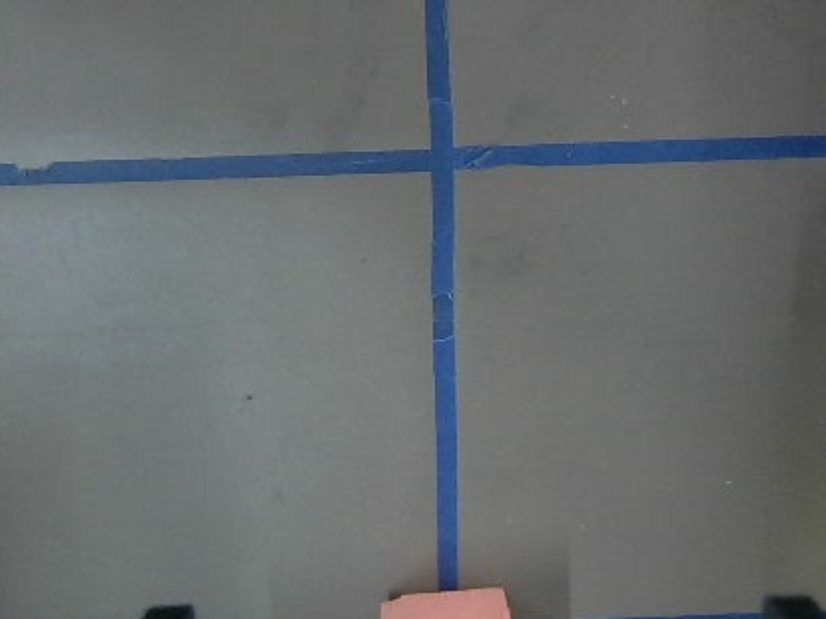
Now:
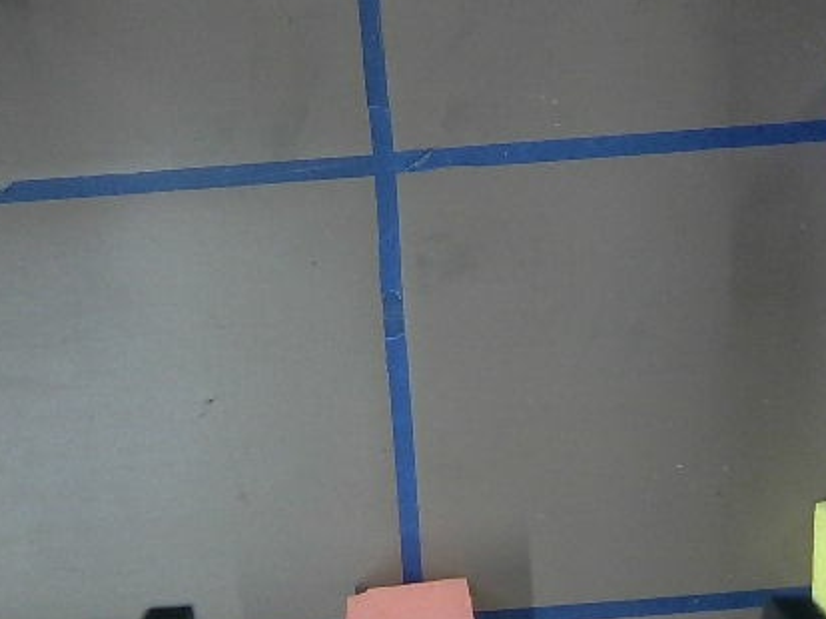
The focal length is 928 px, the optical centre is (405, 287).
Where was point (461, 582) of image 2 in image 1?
[498, 591]
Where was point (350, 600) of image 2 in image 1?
[384, 606]
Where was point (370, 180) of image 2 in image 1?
[426, 176]
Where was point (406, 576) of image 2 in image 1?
[440, 583]
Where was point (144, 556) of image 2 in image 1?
[174, 552]
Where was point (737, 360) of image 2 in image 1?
[795, 377]
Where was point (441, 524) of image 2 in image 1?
[481, 532]
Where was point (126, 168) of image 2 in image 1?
[173, 153]
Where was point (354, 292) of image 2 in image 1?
[403, 291]
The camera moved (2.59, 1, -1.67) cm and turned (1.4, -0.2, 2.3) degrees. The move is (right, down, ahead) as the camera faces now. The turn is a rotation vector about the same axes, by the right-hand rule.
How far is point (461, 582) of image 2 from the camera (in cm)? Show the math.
In image 1: (498, 591)
Lens distortion: small
Corrected for the turn = (498, 591) rotated by (-1.4, 0.2, -2.3) degrees = (515, 612)
Shift in x = 515 - 461 = 54 px
Pixels from centre = 515 - 405 = 110 px
Depth = (focal length * move right - pixels from centre * move ahead) / shift = (928 * 2.59 - 110 * (-1.67)) / 54 = (2403.52 - (-183.7)) / 54 = 2587.22 / 54 = 47.9 cm
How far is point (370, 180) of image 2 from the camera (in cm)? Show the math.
In image 1: (426, 176)
Lens distortion: small
Corrected for the turn = (426, 176) rotated by (-1.4, 0.2, -2.3) degrees = (425, 198)
Shift in x = 425 - 370 = 55 px
Pixels from centre = 425 - 405 = 20 px
Depth = (focal length * move right - pixels from centre * move ahead) / shift = (928 * 2.59 - 20 * (-1.67)) / 55 = (2403.52 - (-33.4)) / 55 = 2436.92 / 55 = 44.3 cm
